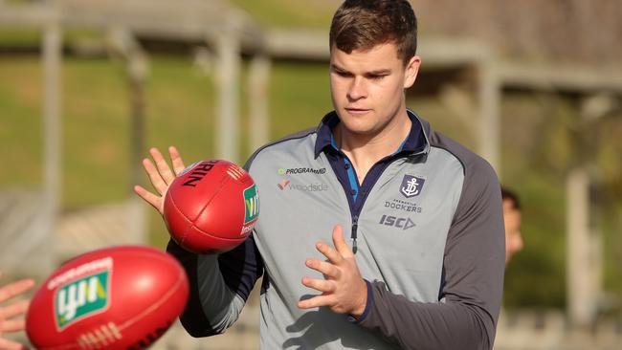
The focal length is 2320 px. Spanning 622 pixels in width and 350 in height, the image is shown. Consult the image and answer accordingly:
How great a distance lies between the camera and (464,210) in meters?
7.43

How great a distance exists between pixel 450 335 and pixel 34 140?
62.3 m

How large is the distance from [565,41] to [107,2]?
1452cm

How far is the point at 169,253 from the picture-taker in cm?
749

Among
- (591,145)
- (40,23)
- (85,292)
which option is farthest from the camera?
(591,145)

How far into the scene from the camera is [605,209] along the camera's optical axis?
53.4 meters

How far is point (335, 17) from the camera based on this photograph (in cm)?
748

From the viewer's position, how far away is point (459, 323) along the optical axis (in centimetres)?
706

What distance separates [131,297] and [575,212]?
30.7 metres

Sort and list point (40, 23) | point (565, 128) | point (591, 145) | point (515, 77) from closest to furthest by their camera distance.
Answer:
point (40, 23), point (515, 77), point (591, 145), point (565, 128)

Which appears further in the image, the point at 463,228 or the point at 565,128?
the point at 565,128

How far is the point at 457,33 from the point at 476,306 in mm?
40085

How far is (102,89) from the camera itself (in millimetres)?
77687

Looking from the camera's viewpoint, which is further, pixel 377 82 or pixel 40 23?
pixel 40 23

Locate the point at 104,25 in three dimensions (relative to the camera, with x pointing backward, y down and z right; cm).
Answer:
(-2591, -167, -230)

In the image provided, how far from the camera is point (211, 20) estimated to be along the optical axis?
85.9 feet

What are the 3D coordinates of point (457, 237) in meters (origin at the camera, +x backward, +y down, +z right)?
(-7.39, 0.20, 0.47)

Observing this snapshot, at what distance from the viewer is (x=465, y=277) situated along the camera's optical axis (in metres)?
7.29

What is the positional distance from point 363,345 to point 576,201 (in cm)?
2972

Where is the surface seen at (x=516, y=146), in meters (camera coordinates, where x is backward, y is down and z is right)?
(-67.37, -0.82, 5.96)

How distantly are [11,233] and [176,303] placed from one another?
18929 mm

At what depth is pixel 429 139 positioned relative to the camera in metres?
7.80

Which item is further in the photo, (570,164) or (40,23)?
(570,164)
